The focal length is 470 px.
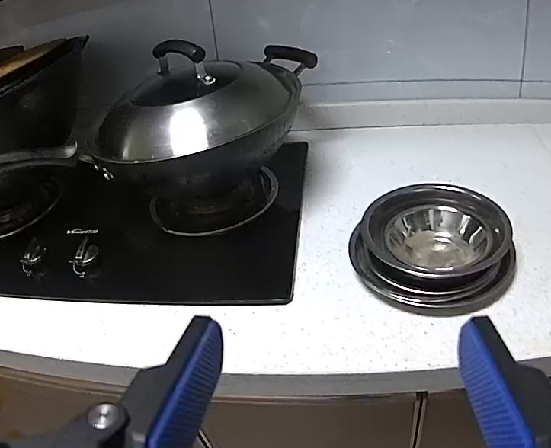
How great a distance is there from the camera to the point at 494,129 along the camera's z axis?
2.659 feet

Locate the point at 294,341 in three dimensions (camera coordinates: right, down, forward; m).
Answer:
(0.019, 0.127, 0.496)

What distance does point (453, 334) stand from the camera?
467 millimetres

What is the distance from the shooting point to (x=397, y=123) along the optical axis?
85.8 cm

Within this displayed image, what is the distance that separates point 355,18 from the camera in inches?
30.15

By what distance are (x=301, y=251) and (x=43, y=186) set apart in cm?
52.6

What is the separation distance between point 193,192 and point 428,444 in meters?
0.464

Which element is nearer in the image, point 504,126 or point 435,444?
point 435,444

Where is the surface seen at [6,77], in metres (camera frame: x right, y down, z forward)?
(-0.387, -0.196, 0.560)

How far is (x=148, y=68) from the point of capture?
867 mm

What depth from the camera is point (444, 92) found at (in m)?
0.824

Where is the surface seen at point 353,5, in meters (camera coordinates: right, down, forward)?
(0.128, -0.383, 0.752)

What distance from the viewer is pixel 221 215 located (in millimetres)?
678

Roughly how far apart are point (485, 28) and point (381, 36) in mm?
195

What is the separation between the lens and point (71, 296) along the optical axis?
1.938 feet

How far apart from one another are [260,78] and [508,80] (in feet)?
1.646

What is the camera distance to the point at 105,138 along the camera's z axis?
2.002 feet

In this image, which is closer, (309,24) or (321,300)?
(321,300)

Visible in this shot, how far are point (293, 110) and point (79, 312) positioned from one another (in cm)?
38.9

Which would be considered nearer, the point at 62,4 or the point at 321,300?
the point at 321,300

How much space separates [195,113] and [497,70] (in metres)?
0.581
